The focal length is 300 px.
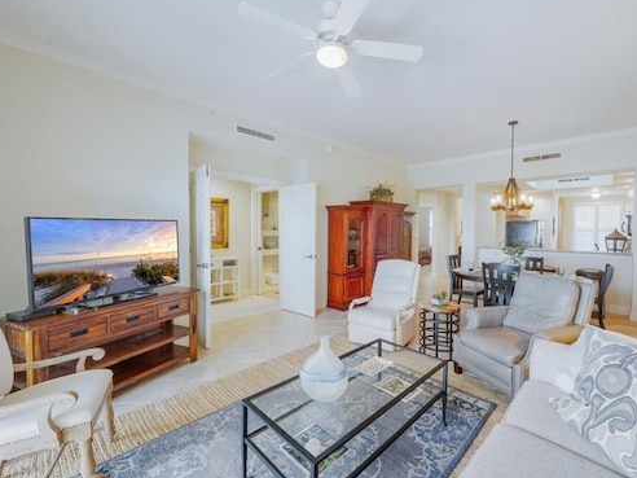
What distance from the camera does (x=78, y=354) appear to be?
7.01 feet

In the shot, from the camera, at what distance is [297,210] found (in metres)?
4.84

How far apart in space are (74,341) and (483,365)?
9.97ft

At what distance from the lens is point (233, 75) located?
3.03m

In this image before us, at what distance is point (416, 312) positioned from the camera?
372 centimetres

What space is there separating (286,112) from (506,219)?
719 centimetres

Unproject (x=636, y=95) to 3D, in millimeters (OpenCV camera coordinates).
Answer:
(3383, -1527, 2843)

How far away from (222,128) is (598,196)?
9.28 meters

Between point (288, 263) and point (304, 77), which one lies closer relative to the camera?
point (304, 77)

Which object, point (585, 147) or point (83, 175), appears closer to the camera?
point (83, 175)

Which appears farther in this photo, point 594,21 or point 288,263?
point 288,263

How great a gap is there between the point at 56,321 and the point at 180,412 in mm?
1036

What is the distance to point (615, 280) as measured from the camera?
432 centimetres

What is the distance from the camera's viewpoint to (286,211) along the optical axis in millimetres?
5001

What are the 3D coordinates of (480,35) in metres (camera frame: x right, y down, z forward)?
(1.22, -1.51, 2.12)

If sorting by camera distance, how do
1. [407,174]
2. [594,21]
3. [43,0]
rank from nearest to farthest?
[594,21], [43,0], [407,174]

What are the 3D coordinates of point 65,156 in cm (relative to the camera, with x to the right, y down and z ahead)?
(-215, -72, 291)

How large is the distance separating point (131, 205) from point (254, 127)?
5.80 feet

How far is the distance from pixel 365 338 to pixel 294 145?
9.61 ft

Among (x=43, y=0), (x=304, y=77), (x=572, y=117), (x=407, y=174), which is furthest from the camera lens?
(x=407, y=174)

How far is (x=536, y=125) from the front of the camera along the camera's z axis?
3.79 meters

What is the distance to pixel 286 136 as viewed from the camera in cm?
450

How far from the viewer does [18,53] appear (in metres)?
2.70
